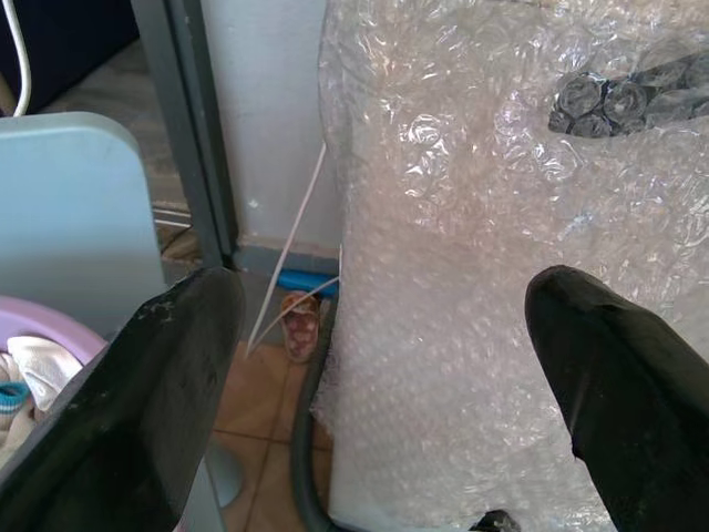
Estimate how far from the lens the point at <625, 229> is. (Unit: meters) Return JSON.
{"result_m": 0.142}

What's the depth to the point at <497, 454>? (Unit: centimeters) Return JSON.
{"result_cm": 21.9}

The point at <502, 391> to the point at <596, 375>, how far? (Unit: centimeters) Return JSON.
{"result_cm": 13.0}

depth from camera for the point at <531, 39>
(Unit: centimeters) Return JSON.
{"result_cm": 12.2}

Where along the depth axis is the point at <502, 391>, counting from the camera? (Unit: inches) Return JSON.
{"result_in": 7.7}

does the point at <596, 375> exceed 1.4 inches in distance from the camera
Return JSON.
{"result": true}

